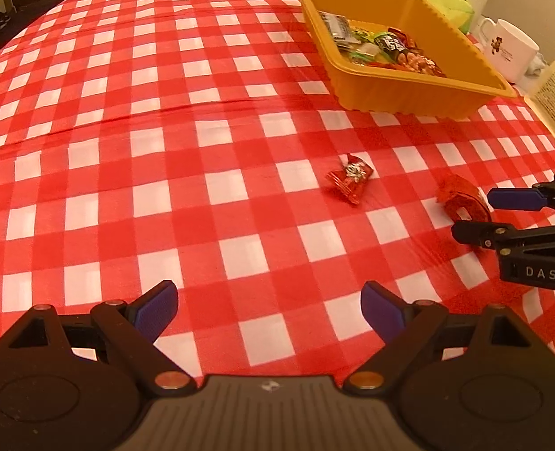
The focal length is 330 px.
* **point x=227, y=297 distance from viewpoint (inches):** 7.9
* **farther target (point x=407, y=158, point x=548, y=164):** point x=548, y=164
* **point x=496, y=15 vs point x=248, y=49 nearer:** point x=248, y=49
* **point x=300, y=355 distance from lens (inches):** 7.4
